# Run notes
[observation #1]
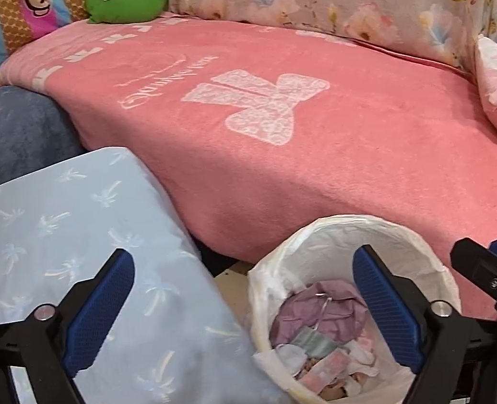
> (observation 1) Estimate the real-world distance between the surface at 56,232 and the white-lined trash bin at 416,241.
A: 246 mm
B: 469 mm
B
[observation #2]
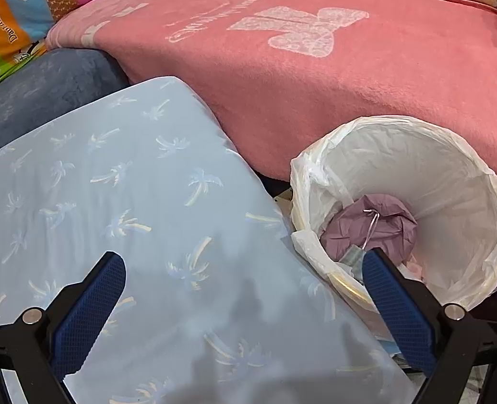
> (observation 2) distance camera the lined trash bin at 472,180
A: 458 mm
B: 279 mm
B
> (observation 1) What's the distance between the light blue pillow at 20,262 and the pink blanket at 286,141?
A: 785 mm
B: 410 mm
B
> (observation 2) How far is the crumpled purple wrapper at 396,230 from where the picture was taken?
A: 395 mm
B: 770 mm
A
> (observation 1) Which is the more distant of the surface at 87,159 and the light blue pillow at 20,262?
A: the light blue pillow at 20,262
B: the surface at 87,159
B
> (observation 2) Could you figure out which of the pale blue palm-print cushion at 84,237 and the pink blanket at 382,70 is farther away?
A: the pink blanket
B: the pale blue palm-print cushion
A
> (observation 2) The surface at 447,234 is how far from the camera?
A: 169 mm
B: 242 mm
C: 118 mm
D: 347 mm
D
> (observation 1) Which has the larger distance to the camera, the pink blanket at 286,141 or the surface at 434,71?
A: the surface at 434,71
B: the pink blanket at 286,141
A
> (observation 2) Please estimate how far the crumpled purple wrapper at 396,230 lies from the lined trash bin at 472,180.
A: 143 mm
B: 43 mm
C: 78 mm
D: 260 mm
A
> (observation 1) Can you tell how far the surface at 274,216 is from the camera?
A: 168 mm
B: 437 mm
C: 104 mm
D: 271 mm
B
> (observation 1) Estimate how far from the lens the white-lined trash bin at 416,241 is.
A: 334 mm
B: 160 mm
A
